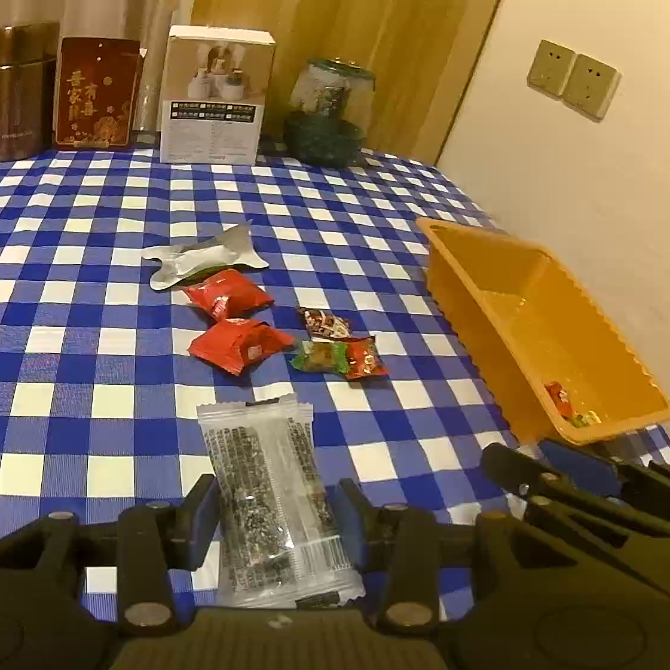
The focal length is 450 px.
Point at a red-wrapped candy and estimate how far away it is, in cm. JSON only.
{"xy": [232, 343], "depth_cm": 30.1}
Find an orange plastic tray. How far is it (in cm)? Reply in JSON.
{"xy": [528, 324], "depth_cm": 44.7}
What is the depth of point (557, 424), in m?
0.251
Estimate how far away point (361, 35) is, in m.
0.551
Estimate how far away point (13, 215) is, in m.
0.387
